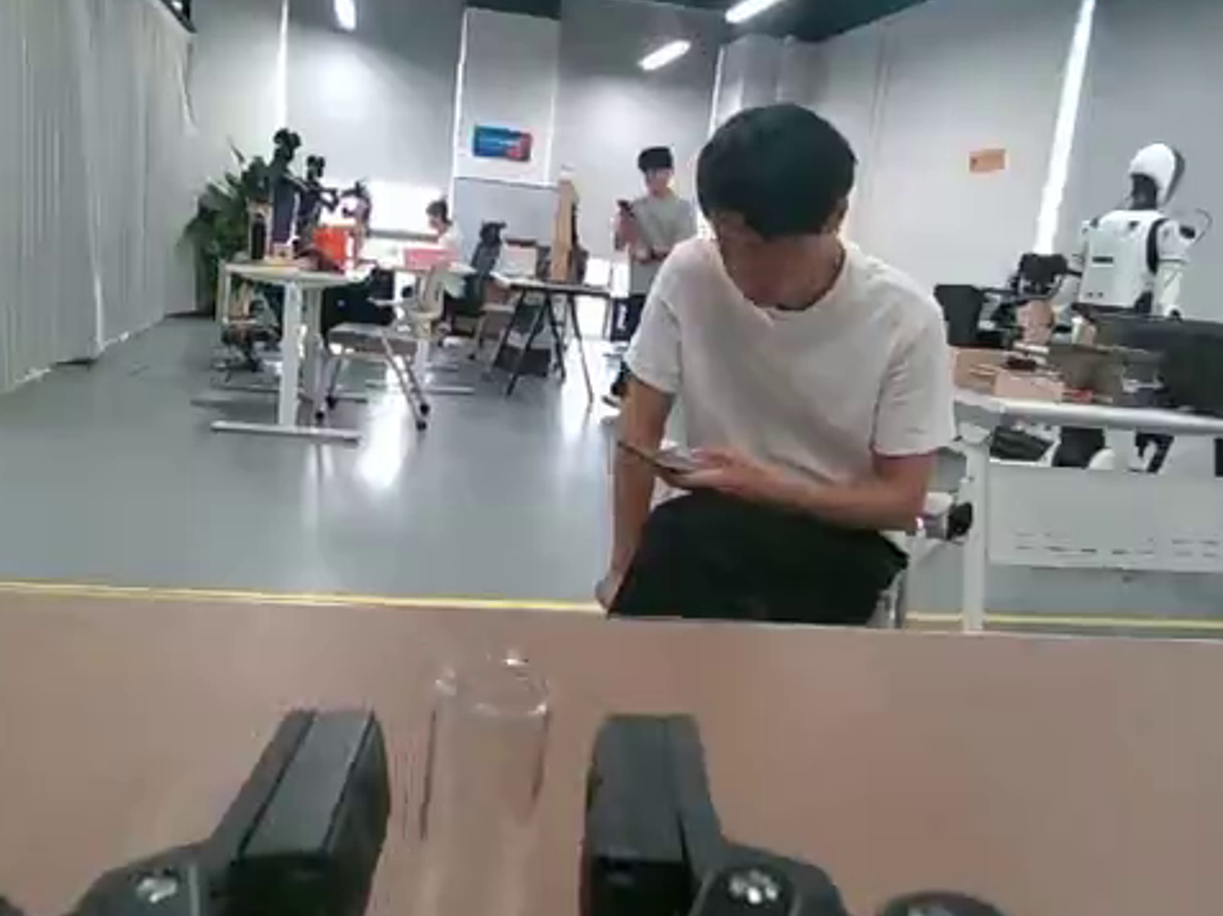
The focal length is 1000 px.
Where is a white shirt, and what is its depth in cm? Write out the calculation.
Pixel: (842, 381)
Edge pixels: (629, 355), (949, 367)
Size in the image = √((949 − 629)² + (367 − 355)²) = 320 px
Actual size ≈ 47.2 cm
Distance = focal length × actual size ÷ size in the image = 1000 × 47.2 ÷ 320 = 147.5 cm
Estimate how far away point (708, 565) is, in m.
1.366
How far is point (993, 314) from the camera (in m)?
2.450
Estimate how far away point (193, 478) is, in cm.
362.1
